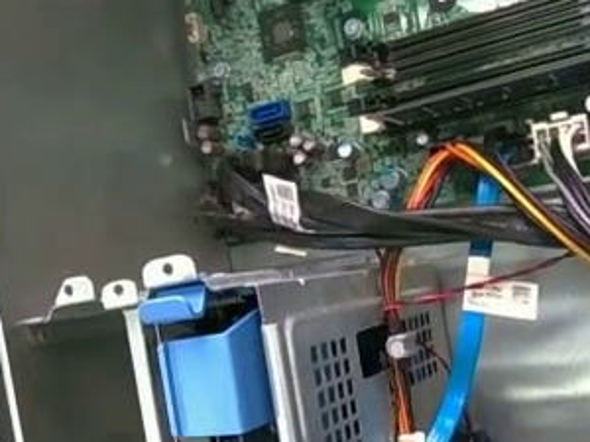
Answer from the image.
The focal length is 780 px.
Prompt: How far is the point at (x=174, y=16) away from the point at (x=467, y=329)? Give it in centimeters.
Response: 20.5 cm

Prompt: For this photo, is the point at (x=174, y=16) or the point at (x=567, y=313) closer to the camera?
Response: The point at (x=567, y=313) is nearer.

Prompt: distance from camera to the point at (x=282, y=419)? Give it in centimeters.
Response: I'd estimate 20.2 cm.

Prompt: From the camera, how far is the point at (x=329, y=321)? Give it in centimeters.
Response: 23.4 cm.

